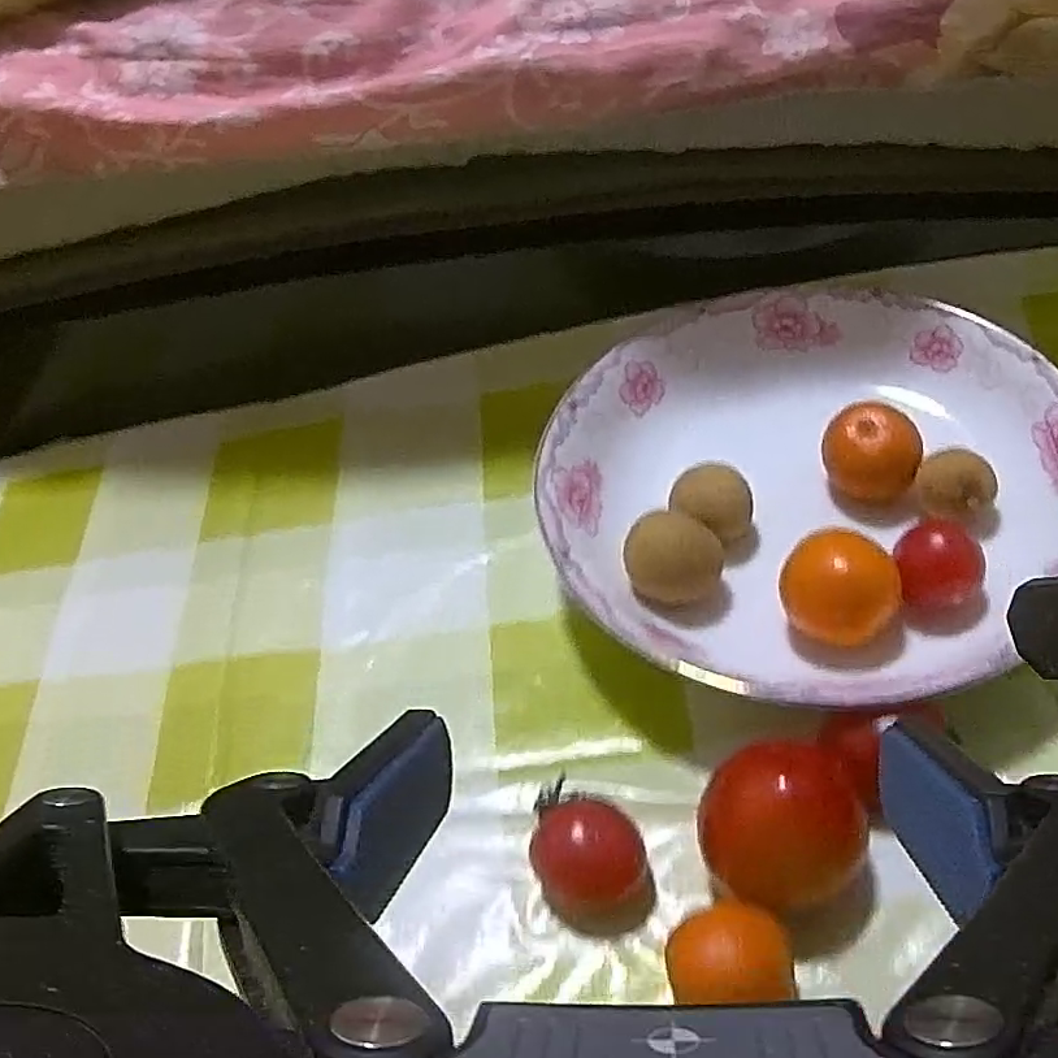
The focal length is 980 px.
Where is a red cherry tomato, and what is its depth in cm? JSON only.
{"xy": [939, 563], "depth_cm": 26.7}
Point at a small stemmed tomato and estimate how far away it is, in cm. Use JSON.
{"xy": [588, 849], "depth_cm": 22.2}
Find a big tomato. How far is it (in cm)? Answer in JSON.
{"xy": [783, 823], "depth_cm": 20.9}
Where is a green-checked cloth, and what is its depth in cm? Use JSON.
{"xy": [221, 569], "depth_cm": 31.8}
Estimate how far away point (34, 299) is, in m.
0.354
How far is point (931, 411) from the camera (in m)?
0.339
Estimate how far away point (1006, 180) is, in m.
0.359
